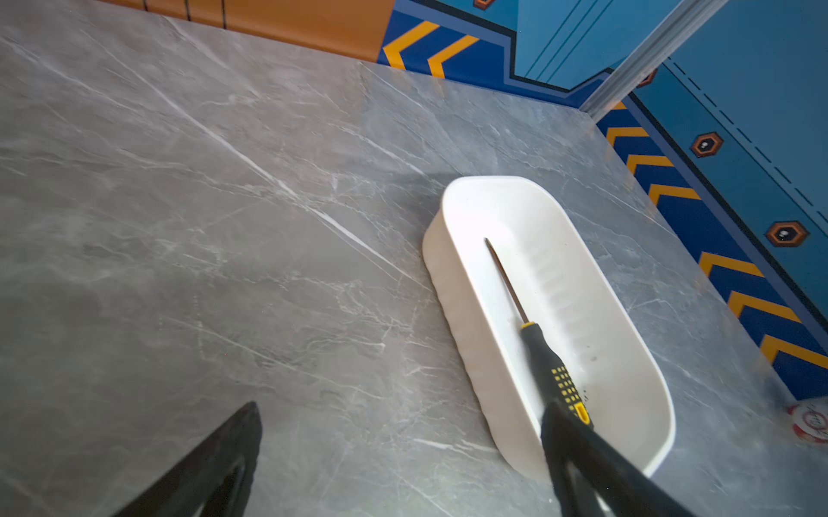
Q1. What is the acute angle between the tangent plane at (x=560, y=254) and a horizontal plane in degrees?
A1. 80

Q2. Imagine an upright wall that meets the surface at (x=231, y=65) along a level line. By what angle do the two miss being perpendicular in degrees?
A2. 0

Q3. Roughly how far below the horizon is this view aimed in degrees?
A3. 51

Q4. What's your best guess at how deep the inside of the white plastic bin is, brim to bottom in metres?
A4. 0.064

